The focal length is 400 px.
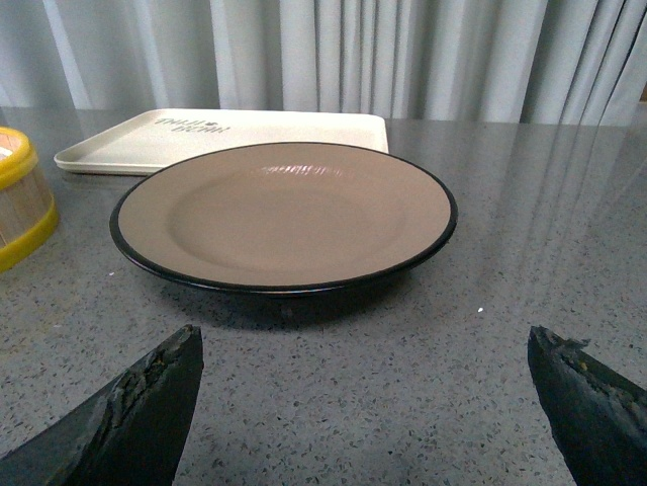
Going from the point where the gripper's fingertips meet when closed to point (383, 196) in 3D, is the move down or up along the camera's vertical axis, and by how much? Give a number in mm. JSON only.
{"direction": "up", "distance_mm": 62}

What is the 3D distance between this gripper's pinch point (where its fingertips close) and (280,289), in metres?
0.086

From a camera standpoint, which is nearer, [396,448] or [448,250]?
[396,448]

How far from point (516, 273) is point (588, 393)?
0.222 metres

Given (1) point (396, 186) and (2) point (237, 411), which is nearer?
(2) point (237, 411)

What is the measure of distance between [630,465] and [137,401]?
0.288 ft

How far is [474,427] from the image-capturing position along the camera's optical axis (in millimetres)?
178

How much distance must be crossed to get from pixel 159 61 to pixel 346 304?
616 mm

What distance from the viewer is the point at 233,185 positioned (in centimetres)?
33.6

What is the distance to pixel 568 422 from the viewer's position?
0.085 meters

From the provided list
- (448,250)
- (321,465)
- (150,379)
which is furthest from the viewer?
(448,250)

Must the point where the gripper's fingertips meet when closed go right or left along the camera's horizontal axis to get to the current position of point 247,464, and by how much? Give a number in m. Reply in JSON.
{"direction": "left", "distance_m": 0.039}

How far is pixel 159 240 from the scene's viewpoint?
0.240m

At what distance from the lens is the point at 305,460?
0.540 feet

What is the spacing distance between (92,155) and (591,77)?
725mm

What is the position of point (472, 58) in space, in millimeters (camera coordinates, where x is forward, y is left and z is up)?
(647, -241, 307)

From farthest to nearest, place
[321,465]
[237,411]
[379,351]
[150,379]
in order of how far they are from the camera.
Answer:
[379,351] → [237,411] → [321,465] → [150,379]

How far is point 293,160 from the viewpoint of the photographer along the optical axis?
358mm

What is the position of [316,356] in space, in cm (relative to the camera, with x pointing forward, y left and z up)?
(21.3, 0.4, -5.8)

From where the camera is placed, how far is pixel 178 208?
0.289 m

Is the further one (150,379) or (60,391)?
(60,391)

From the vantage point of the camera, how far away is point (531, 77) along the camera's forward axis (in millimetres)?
655

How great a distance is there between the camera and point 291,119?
0.653 meters

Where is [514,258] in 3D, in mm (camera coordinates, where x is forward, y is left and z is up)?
(302, -143, -8)

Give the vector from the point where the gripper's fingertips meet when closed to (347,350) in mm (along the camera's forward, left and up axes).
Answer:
(117, -5, -33)

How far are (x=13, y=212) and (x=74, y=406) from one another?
0.585 feet

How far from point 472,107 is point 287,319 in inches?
23.88
